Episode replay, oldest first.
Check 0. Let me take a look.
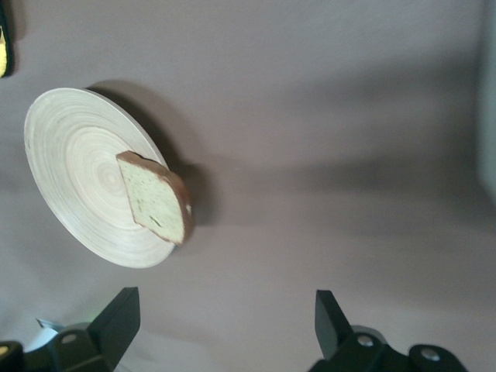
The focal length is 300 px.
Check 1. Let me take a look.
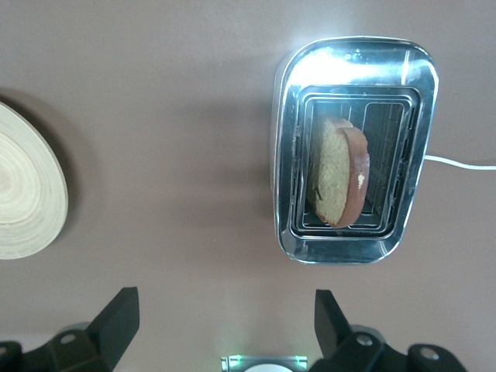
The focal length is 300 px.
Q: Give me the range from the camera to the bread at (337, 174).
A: ~28.4 centimetres
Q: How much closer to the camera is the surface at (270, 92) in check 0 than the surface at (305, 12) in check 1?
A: 8.8 centimetres
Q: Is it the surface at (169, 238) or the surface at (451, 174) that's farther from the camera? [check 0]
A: the surface at (169, 238)
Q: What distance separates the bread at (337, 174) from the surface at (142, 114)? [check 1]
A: ~34.2 centimetres
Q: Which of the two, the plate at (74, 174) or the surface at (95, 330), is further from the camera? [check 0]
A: the plate at (74, 174)
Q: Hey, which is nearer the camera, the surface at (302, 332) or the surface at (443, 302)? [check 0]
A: the surface at (443, 302)
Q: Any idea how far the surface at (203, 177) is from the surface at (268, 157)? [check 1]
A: ~11.8 centimetres
